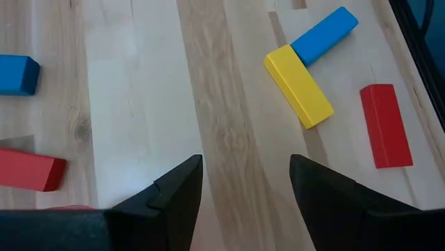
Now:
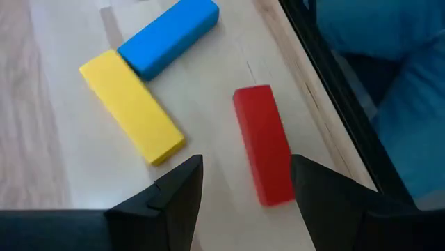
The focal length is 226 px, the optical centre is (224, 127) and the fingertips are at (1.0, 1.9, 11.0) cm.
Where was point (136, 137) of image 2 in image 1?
[305, 107]
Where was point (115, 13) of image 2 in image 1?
[278, 18]
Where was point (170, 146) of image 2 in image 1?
[327, 116]
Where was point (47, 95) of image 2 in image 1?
[238, 69]
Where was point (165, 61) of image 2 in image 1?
[317, 57]
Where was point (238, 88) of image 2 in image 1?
[372, 84]
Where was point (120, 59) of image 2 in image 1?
[294, 52]
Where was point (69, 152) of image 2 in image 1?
[252, 110]
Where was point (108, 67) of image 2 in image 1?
[286, 57]
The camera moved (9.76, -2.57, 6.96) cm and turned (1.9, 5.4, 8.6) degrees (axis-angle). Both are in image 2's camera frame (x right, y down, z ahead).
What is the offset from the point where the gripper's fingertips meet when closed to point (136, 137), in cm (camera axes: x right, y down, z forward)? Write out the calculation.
Match in image 1: (305, 107)
Lens distortion: small
Corrected for the turn = (305, 107) rotated by (-1.9, -5.4, -8.6) degrees = (278, 105)
Parallax in x = 278 - 136 = 142 px
Pixels from centre = 278 - 224 = 54 px
Depth = (focal length * move right - pixels from centre * move ahead) / parallax = (226 * 9.76 - 54 * 6.96) / 142 = (2205.76 - 375.84) / 142 = 1829.92 / 142 = 12.9 cm
Right of the camera = (x - centre x) * depth / focal length = (136 - 224) * 12.9 / 226 = -5.0 cm
Down from the camera = (y - centre y) * depth / focal length = (137 - 127) * 12.9 / 226 = 0.6 cm
Offset = (right, down, depth) - fingertips = (-5.0, 0.6, 12.9) - (1.0, 1.9, 11.0) = (-6.0, -1.3, 1.9) cm
Between the fingers? no
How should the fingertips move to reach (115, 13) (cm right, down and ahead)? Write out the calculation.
Match in image 1: (278, 18)
Lens distortion: small
Corrected for the turn = (278, 18) rotated by (-1.9, -5.4, -8.6) degrees = (240, 24)
Parallax in x = 240 - 115 = 125 px
Pixels from centre = 240 - 224 = 16 px
Depth = (focal length * move right - pixels from centre * move ahead) / parallax = (226 * 9.76 - 16 * 6.96) / 125 = (2205.76 - 111.36) / 125 = 2094.4 / 125 = 16.8 cm
Right of the camera: about -8.2 cm
Down from the camera: about -8.6 cm
Offset = (right, down, depth) - fingertips = (-8.2, -8.6, 16.8) - (1.0, 1.9, 11.0) = (-9.2, -10.5, 5.8) cm
Between the fingers? no
